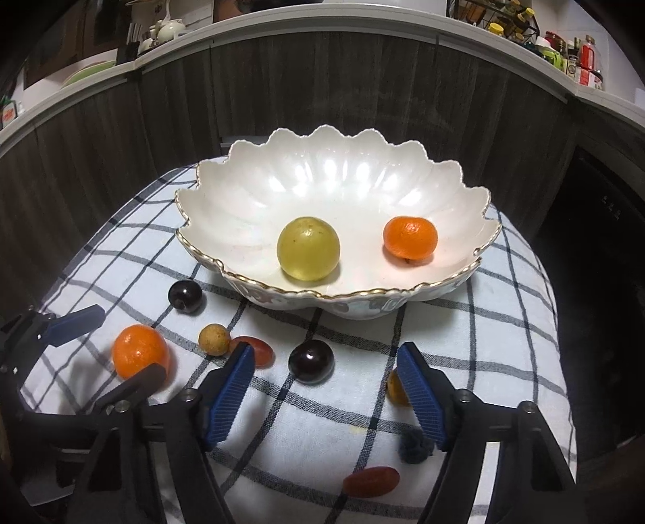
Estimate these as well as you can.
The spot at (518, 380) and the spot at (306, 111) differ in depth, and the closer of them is the spot at (518, 380).
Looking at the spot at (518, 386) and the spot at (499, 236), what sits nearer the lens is the spot at (518, 386).
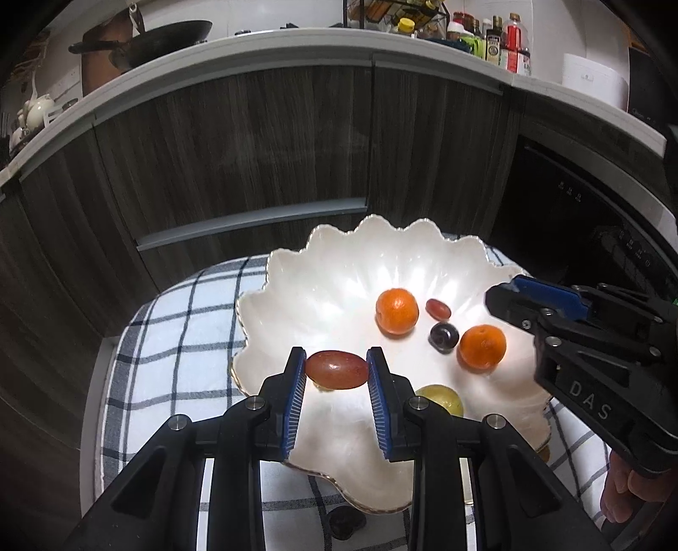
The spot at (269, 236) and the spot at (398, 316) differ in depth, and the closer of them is the spot at (398, 316).
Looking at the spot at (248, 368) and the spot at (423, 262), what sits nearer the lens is the spot at (248, 368).
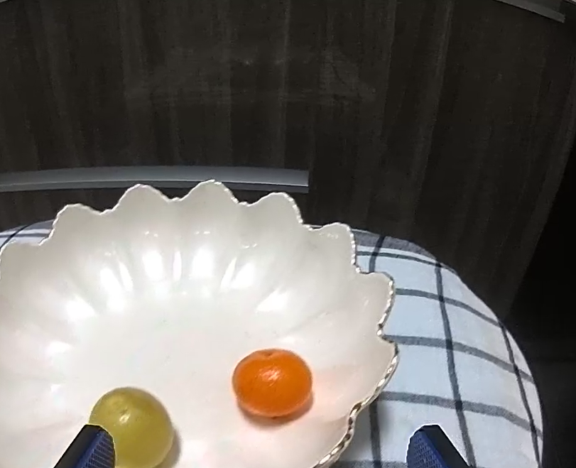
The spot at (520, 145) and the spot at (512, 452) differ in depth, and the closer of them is the spot at (512, 452).
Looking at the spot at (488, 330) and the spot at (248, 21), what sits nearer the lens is the spot at (488, 330).
